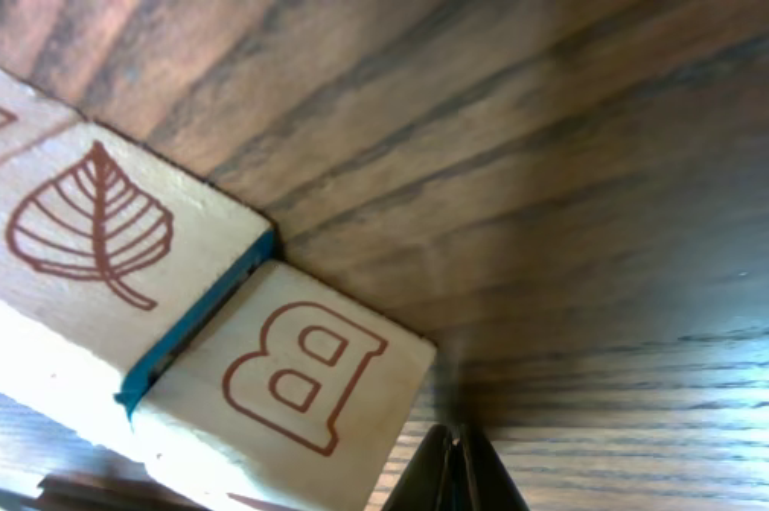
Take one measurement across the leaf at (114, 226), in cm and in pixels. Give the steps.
Actual span ≈ 1.5 cm
Edges: (64, 277), (147, 194)
Span in the image = √((147 - 64)² + (277 - 194)²) = 117 px
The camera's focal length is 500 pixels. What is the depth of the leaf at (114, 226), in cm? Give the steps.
Distance = focal length × actual span / span in the image = 500 × 1.5 / 117 = 6.4 cm
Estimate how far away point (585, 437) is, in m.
0.083
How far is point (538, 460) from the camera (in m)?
0.094
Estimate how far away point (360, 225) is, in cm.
6.8
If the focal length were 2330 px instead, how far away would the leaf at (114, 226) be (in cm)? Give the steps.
Distance = focal length × actual span / span in the image = 2330 × 1.5 / 117 = 29.9 cm
